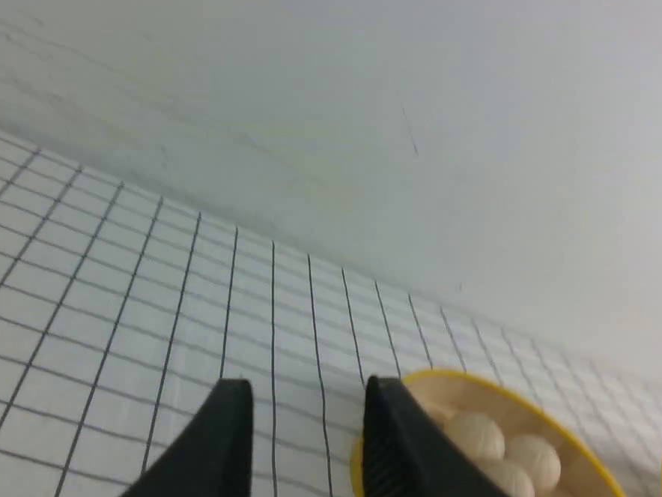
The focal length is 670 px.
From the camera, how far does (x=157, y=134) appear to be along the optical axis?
2.477ft

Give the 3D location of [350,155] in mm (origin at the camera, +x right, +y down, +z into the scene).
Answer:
(23, -107, 784)

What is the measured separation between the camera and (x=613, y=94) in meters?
0.77

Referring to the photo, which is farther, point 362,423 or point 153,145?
point 153,145

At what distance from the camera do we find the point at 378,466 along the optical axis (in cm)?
10.6

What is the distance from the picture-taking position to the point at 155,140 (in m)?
0.76

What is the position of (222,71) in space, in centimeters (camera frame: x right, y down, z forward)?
(-11.8, -19.2, 72.9)

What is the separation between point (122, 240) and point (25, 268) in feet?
0.38

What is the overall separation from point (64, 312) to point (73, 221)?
0.14 meters

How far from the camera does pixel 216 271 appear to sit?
68.4cm

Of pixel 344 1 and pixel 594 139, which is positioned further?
pixel 594 139

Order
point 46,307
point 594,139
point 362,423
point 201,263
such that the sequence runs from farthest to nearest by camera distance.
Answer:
point 594,139
point 201,263
point 362,423
point 46,307

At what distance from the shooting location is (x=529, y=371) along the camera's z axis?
826 mm

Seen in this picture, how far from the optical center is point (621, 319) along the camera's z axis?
93.3cm

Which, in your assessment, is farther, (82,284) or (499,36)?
(499,36)

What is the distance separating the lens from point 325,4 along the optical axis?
0.70 metres

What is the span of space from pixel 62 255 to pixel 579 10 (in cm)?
57.3

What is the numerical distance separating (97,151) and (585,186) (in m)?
0.57

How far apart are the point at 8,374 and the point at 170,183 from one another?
0.37 meters

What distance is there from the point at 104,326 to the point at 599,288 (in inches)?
25.34

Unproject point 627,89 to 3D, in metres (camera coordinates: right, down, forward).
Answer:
(0.323, -0.174, 0.769)

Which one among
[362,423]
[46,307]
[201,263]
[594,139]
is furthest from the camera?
[594,139]

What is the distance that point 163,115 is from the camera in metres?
0.75
